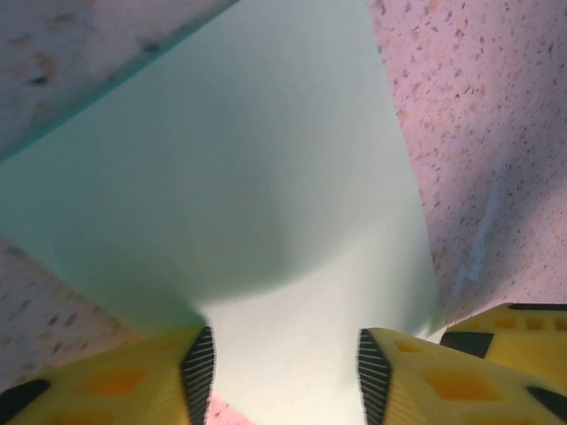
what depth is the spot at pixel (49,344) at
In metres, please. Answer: Roughly 0.078 m.
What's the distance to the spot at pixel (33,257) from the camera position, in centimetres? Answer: 7.1 cm or so.
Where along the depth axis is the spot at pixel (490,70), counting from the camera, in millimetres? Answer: Somewhere near 138 mm.
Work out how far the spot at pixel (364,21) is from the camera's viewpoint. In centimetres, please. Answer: Somewhere near 9.7 cm.
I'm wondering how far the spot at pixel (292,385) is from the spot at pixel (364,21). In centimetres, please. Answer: Estimated: 12.3 cm.
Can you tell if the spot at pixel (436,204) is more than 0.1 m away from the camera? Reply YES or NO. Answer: YES
